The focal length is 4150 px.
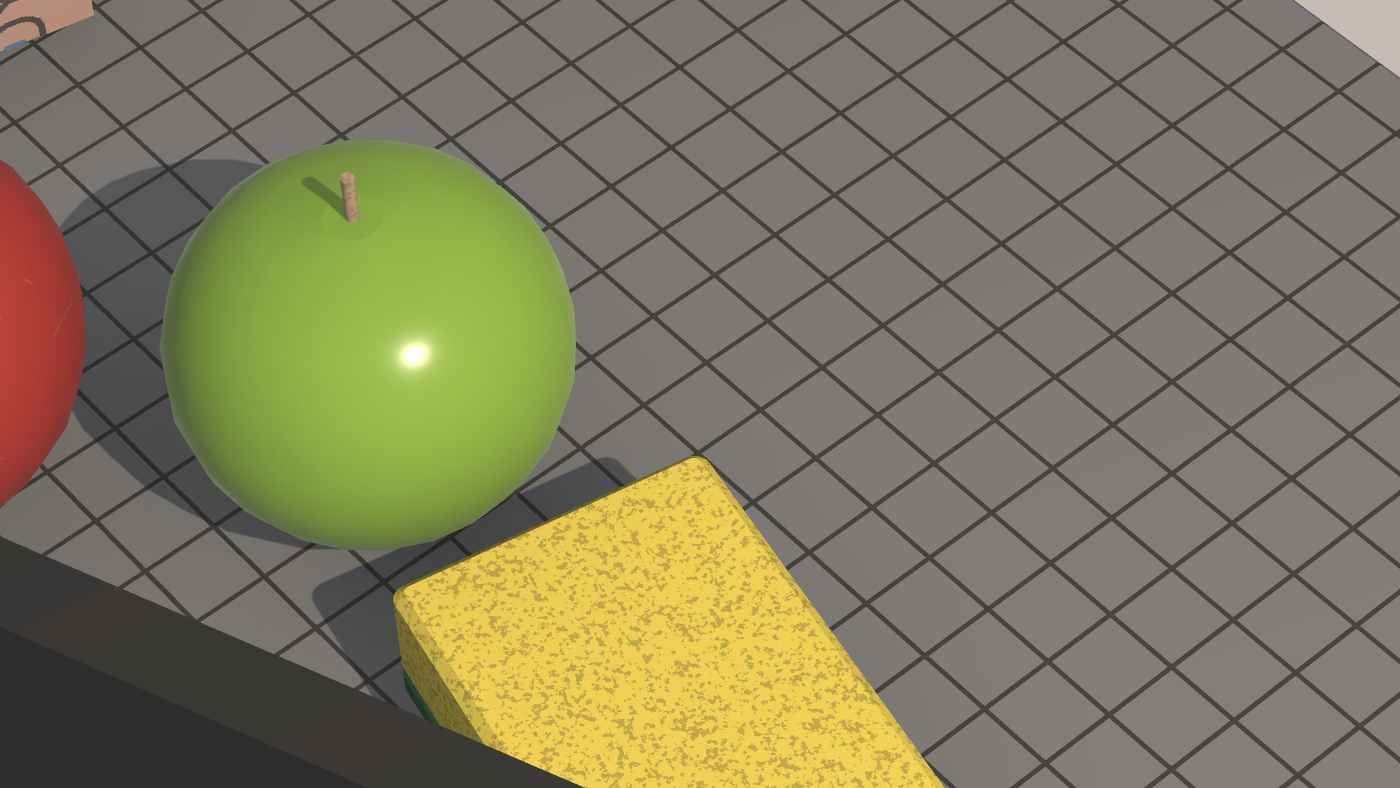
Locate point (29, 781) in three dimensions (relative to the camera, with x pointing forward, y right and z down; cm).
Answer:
(63.0, -10.2, 5.9)

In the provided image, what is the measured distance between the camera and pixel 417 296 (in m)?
0.709

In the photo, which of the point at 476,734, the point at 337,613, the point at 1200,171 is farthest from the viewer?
the point at 1200,171

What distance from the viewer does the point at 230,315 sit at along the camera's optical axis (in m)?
0.713

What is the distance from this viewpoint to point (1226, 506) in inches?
29.81

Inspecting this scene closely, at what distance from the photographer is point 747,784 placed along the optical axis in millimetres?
687

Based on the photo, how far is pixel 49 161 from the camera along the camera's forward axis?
81.9 cm

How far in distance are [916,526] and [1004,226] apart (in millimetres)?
75

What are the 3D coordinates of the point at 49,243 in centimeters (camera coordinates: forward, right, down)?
(73.3, -11.5, -2.7)

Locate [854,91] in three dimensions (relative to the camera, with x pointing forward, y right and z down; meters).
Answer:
(0.825, 0.031, -0.060)

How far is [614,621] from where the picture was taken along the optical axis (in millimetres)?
709

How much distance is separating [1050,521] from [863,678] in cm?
7.0

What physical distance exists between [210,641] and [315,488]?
0.122m

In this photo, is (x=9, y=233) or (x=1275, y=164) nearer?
(x=9, y=233)

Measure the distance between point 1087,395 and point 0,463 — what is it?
0.201m

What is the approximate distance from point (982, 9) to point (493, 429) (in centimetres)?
17.4

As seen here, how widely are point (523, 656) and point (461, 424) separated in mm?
42

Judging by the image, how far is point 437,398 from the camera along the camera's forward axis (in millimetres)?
710

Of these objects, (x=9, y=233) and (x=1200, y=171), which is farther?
(x=1200, y=171)

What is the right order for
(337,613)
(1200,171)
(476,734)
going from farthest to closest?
(1200,171) > (337,613) > (476,734)

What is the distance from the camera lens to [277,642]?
74.3 centimetres

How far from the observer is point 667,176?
2.665 feet
